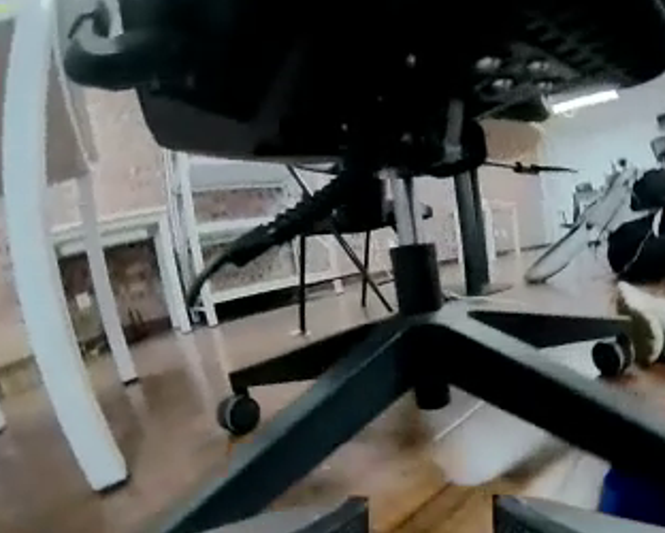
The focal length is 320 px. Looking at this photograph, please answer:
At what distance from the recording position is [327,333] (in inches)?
45.16

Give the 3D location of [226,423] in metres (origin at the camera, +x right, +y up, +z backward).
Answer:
(-0.174, -0.231, -0.469)

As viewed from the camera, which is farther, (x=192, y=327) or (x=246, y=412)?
(x=192, y=327)

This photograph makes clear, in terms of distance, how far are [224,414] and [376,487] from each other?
0.282 meters

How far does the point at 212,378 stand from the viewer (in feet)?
2.818

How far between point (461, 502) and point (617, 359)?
0.362 metres

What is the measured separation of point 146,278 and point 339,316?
1700 millimetres

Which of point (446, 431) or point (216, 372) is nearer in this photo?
point (446, 431)

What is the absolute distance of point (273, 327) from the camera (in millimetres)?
1516

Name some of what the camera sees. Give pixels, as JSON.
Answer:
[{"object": "cloth", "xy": [642, 497]}]

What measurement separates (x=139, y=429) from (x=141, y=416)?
74 mm

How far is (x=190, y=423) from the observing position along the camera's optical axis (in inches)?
22.50

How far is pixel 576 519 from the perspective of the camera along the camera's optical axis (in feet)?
0.172

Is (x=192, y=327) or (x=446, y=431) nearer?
(x=446, y=431)

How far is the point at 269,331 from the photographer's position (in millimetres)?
1404

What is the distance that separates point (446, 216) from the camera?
3930 millimetres

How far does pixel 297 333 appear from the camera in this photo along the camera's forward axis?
1245 mm

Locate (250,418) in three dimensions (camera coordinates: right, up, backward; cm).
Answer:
(-14.2, -23.6, -49.0)
